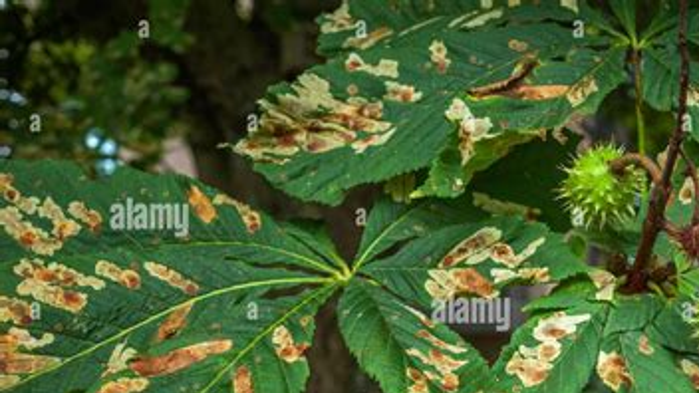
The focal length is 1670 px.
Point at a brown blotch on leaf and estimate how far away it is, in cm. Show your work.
Location: (179, 358)
Opposite edges: (134, 370), (231, 344)
Size in pixels = √((231 − 134)² + (370 − 344)²) = 100 px
Real size ≈ 5.9 cm
Depth = focal length × real size / size in pixels = 1670 × 5.9 / 100 = 98.5 cm
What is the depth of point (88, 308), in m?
0.990
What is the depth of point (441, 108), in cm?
105.3
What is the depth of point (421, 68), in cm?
108.2
